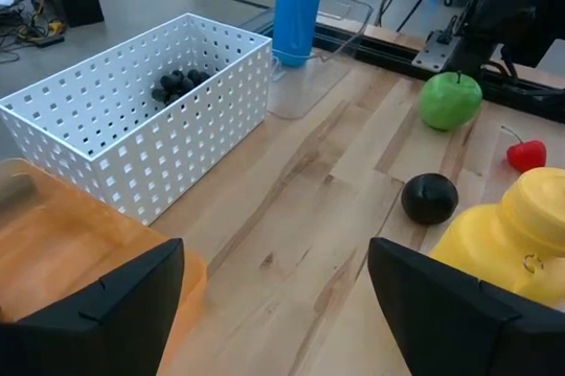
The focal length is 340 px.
The left/right displacement of the orange tray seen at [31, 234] relative to the tool tip is 24.2 cm to the left.
For a straight-on approach to the dark round fruit seen at [172, 81], shift the end effector 11.5 cm to the left and 3.8 cm up.
The black ball seen at [429, 194] lies roughly 31.2 cm from the fingertips.
The side offset from the fingertips to the yellow bottle works out to 14.0 cm to the right.
Projected onto the approach axis, the distance from the fingertips to the orange tray comes to 22.6 cm.
